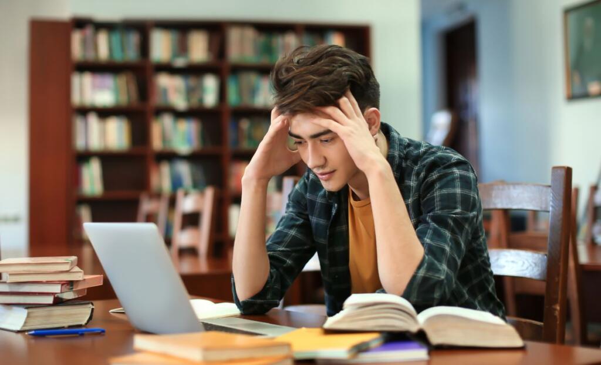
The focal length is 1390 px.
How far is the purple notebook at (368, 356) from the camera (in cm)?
233.1
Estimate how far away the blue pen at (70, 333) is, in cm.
263.0
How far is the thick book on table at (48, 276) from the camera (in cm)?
269.8
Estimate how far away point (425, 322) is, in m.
2.421
